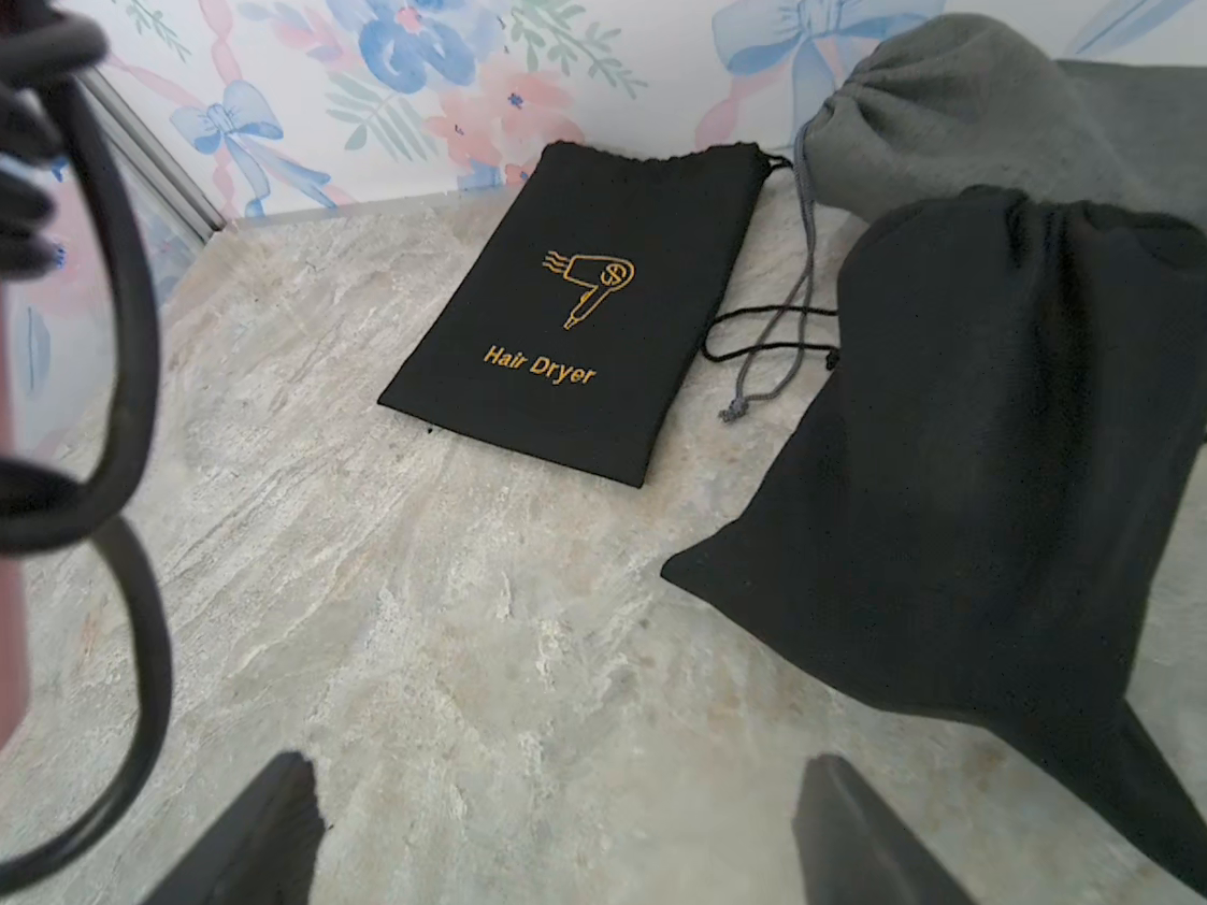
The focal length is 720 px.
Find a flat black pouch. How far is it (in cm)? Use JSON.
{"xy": [576, 416], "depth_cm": 47.3}
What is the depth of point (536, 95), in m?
0.556
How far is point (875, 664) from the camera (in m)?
0.247
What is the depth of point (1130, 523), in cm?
21.7
